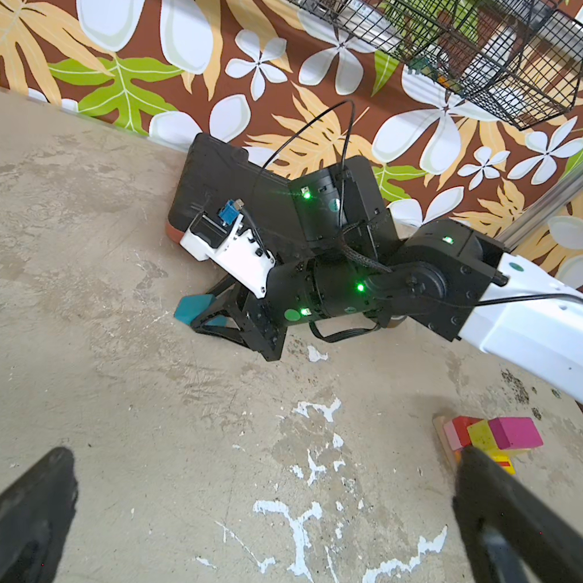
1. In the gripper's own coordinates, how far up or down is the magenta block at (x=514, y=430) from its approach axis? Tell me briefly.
The gripper should go 26.4 centimetres down.
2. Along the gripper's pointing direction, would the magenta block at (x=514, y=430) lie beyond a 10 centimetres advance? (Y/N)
Y.
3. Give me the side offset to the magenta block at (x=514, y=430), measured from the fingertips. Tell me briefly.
From here, 27.7 centimetres to the right.
